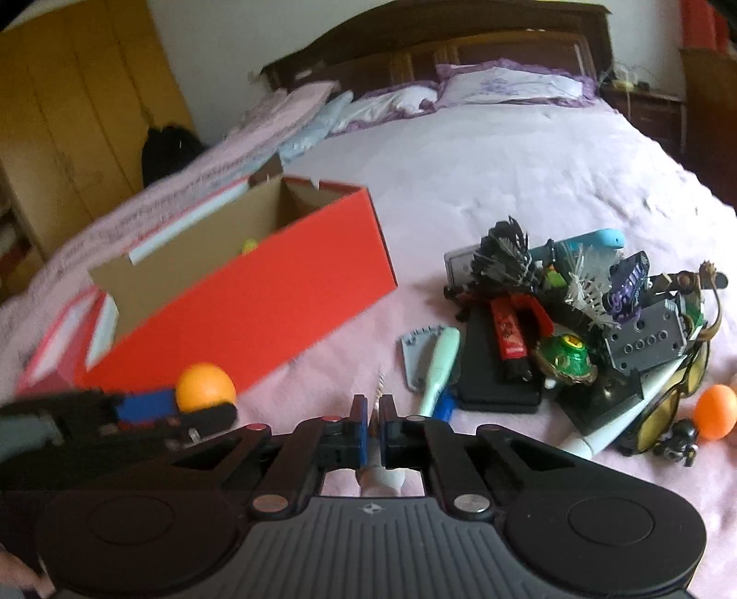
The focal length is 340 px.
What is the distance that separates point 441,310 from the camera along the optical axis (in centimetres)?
34.0

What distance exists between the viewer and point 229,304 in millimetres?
282

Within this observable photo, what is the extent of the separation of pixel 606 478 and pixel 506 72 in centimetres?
180.2

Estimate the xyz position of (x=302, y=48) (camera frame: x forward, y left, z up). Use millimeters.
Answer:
(1605, 442, 1714)

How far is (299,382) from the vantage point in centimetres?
31.9

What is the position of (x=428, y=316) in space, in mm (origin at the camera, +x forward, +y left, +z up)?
(339, -55, 7)

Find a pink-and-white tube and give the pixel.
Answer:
[379, 475]

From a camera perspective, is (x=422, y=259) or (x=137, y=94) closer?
(x=422, y=259)

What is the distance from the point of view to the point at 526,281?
272mm

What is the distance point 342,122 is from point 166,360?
154.9 centimetres

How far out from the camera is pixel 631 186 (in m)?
0.438

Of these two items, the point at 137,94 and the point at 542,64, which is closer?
the point at 542,64

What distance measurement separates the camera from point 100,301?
360 millimetres

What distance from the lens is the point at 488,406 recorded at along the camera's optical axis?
9.44 inches

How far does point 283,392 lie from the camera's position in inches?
12.38

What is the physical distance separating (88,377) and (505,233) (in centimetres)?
40.0

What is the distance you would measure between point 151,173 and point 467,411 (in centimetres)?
262.5

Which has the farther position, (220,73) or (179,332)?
(220,73)
